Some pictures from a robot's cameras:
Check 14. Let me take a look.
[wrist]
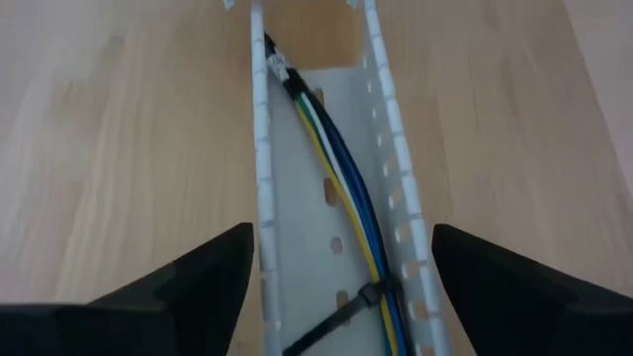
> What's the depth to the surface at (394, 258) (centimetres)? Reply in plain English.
Looks like 12.8 centimeters.
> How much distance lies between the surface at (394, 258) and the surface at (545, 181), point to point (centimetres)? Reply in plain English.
The distance is about 8.7 centimeters.
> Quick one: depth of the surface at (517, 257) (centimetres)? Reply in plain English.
It's 7.8 centimeters away.
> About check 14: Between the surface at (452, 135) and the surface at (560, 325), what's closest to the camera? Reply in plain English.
It looks like the surface at (560, 325) is nearer.
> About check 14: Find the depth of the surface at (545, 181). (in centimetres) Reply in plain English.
Estimated at 15.1 centimeters.
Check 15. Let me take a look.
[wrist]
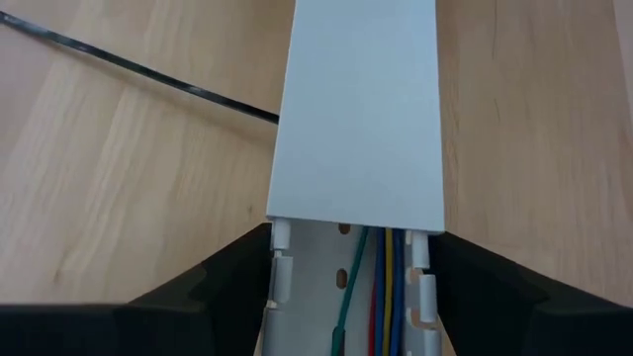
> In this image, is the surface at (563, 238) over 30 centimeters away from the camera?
No
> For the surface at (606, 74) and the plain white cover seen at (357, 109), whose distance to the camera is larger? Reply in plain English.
The surface at (606, 74), I'd say.
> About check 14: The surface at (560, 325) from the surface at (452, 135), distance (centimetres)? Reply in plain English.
About 11.4 centimeters apart.
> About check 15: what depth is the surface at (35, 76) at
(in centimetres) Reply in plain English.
The camera is 16.6 centimeters from the surface at (35, 76).
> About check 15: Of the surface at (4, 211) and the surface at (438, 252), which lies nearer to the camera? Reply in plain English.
Should be the surface at (438, 252).
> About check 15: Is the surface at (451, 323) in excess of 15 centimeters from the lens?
No
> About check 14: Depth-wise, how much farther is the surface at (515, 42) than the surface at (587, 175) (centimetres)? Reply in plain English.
Just about 2.8 centimeters.
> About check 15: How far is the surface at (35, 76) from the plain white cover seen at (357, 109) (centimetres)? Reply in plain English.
Around 17.8 centimeters.
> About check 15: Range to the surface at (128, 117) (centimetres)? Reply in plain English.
15.9 centimeters or so.
